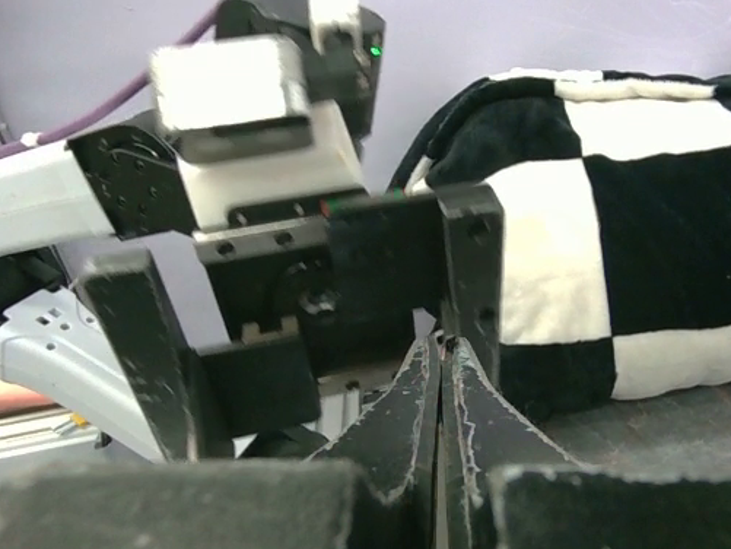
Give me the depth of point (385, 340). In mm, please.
251 millimeters

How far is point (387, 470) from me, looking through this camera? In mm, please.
75 millimeters

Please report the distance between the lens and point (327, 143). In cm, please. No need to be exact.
21 centimeters

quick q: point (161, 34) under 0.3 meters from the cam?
no

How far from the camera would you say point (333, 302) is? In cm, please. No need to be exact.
24 centimeters

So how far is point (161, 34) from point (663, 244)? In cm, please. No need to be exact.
50 centimeters

